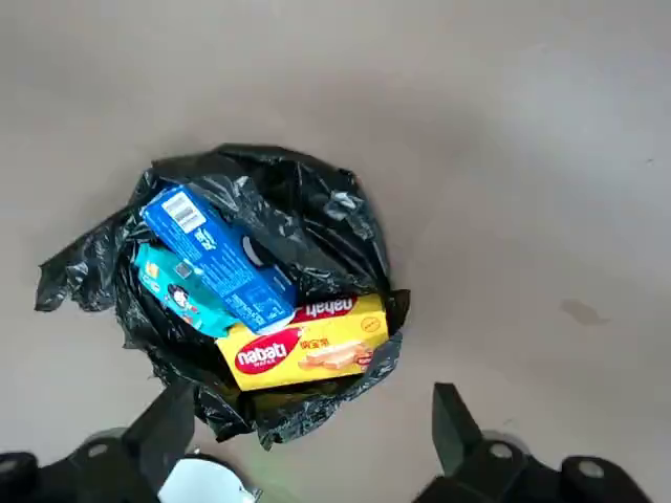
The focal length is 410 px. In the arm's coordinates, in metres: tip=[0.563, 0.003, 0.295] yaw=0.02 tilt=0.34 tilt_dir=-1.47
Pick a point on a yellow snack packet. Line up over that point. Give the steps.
Yellow snack packet: pixel (326, 351)
Going straight down, the gripper lands at: (325, 186)
Offset right in the image ≈ -0.002 m
Offset up in the image ≈ -0.205 m
Image right, in the arm's axes = (cos(yaw), sin(yaw)) = (cos(0.02), sin(0.02)) = (1.000, 0.020)
Image up, in the arm's axes = (-sin(yaw), cos(yaw)) = (-0.020, 1.000)
Move = offset right * image right + offset up * image up = -0.002 * (1.000, 0.020) + (-0.205) * (-0.020, 1.000) = (0.002, -0.205) m
New position = tip + move = (0.563, 0.003) + (0.002, -0.205) = (0.565, -0.202) m
Length of the move = sqrt(0.002^2 + (-0.205)^2) = 0.205 m
Lined up already (within 0.02 m)? 0.205 >= 0.02, so no
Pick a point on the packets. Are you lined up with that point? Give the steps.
Packets: pixel (305, 344)
Going straight down, the gripper lands at: (325, 186)
Offset right in the image ≈ -0.027 m
Offset up in the image ≈ -0.195 m
Image right, in the arm's axes = (cos(yaw), sin(yaw)) = (cos(0.02), sin(0.02)) = (1.000, 0.020)
Image up, in the arm's axes = (-sin(yaw), cos(yaw)) = (-0.020, 1.000)
Move = offset right * image right + offset up * image up = -0.027 * (1.000, 0.020) + (-0.195) * (-0.020, 1.000) = (-0.023, -0.196) m
New position = tip + move = (0.563, 0.003) + (-0.023, -0.196) = (0.540, -0.193) m
Length of the move = sqrt((-0.023)^2 + (-0.196)^2) = 0.197 m
Lined up (within 0.02 m)? 0.197 >= 0.02, so no
